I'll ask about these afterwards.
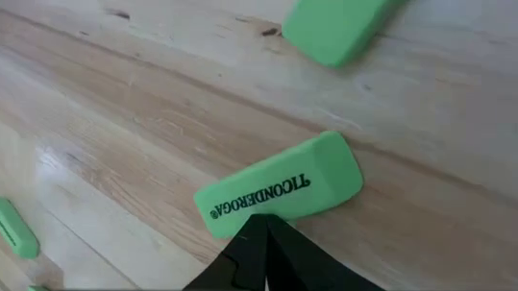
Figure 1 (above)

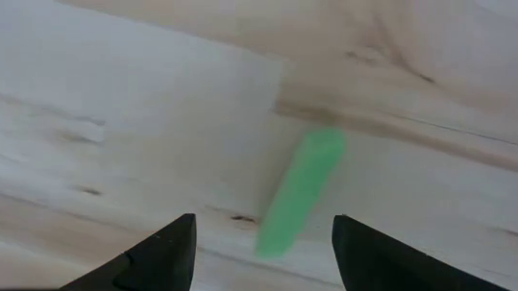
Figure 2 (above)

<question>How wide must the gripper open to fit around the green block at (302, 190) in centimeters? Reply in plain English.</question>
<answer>Around 1.8 cm, I'd say.</answer>
